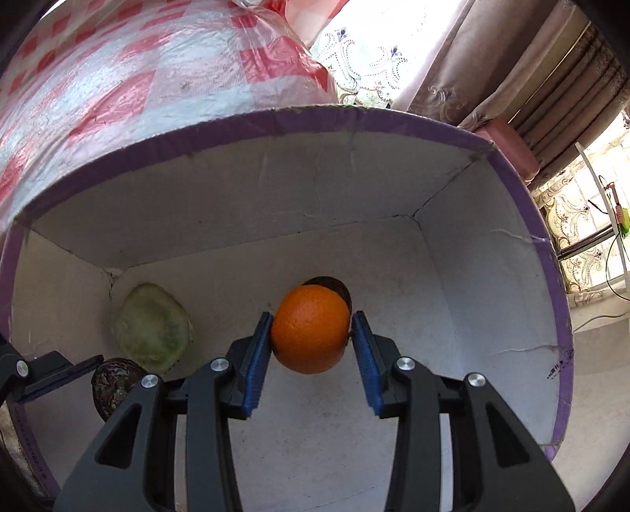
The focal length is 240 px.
the orange near (311, 322) width (inches) ... 1.3
line length the orange near (311, 322) to the pale green fruit near (152, 324) (inches) ... 4.0
camera-to-orange near (311, 322) distance (inches) ... 3.9
estimated depth of the pale green fruit near (152, 324) (inches) ... 4.8
